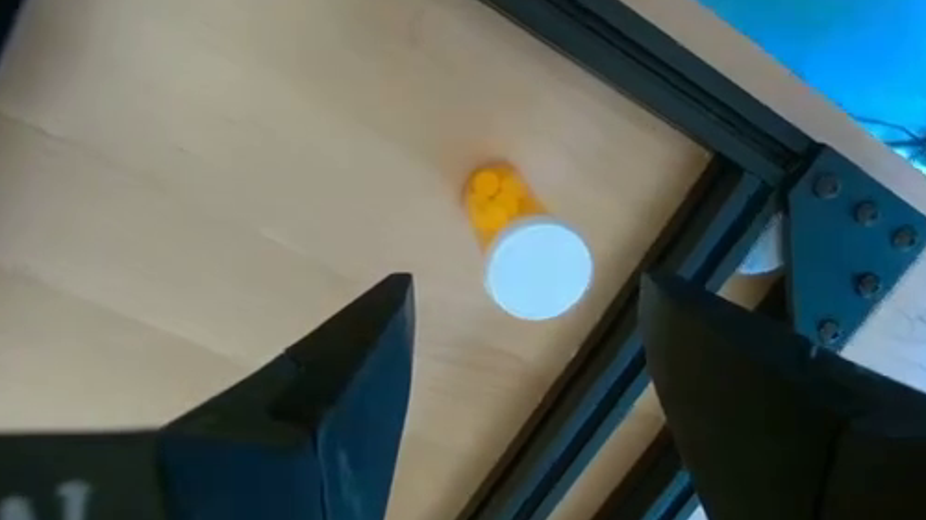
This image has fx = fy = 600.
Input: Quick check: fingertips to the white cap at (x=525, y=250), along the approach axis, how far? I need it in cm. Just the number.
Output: 3.5
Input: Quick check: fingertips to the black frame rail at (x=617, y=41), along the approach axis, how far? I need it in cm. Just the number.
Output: 8.7
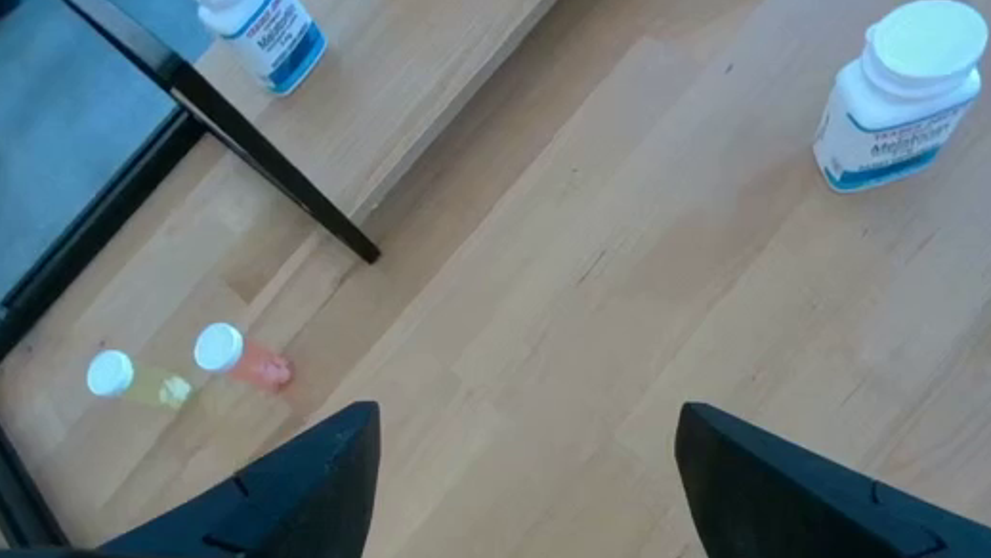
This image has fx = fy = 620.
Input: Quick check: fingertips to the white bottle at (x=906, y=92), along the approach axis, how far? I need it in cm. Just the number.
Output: 17.7
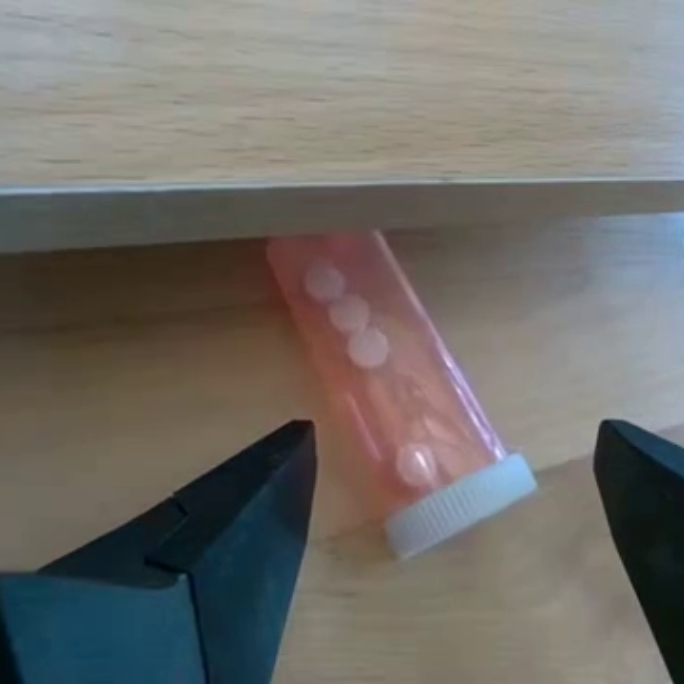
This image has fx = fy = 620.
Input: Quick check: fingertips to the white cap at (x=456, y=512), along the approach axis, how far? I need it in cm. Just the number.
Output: 0.5
